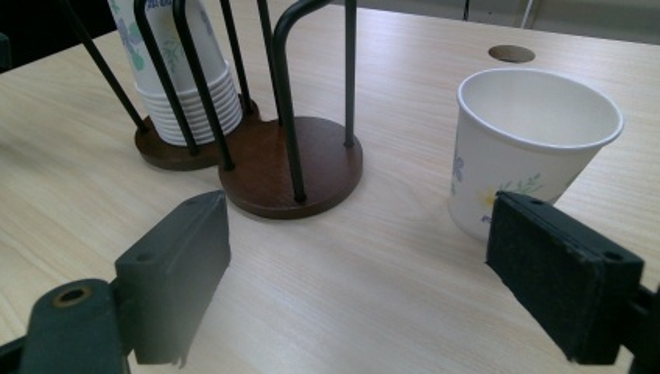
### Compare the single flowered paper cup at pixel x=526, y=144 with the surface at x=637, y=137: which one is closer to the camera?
single flowered paper cup at pixel x=526, y=144

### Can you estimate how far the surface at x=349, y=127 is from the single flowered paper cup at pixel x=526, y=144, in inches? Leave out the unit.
4.9

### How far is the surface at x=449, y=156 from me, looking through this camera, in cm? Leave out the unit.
25.9

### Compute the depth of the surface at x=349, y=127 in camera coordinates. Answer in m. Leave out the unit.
0.244

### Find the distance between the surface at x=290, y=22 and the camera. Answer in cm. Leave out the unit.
14.4

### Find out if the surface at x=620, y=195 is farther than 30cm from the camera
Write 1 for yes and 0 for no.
0

